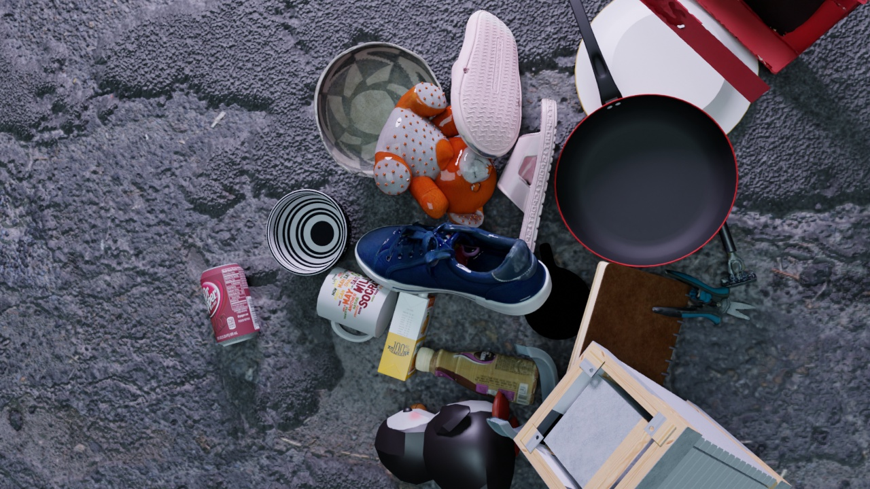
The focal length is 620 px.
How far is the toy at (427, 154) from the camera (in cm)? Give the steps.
Opposite edges: (383, 125), (496, 183)
Real size ≈ 16.3 cm
Size in the image = √((496 - 383)² + (183 - 125)²) = 127 px
Depth = focal length · real size / size in the image = 620 · 16.3 / 127 = 79.6 cm
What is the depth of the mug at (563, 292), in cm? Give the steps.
Opposite edges: (549, 244), (533, 330)
Real size ≈ 11.4 cm
Size in the image = √((549 - 533)² + (330 - 244)²) = 87 px
Depth = focal length · real size / size in the image = 620 · 11.4 / 87 = 81.2 cm
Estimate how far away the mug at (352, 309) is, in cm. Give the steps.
Opposite edges: (319, 290), (388, 324)
Real size ≈ 10.9 cm
Size in the image = √((388 - 319)² + (324 - 290)²) = 77 px
Depth = focal length · real size / size in the image = 620 · 10.9 / 77 = 87.8 cm
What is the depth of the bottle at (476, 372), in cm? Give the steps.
Opposite edges: (415, 358), (536, 385)
Real size ≈ 16.9 cm
Size in the image = √((536 - 415)² + (385 - 358)²) = 124 px
Depth = focal length · real size / size in the image = 620 · 16.9 / 124 = 84.5 cm
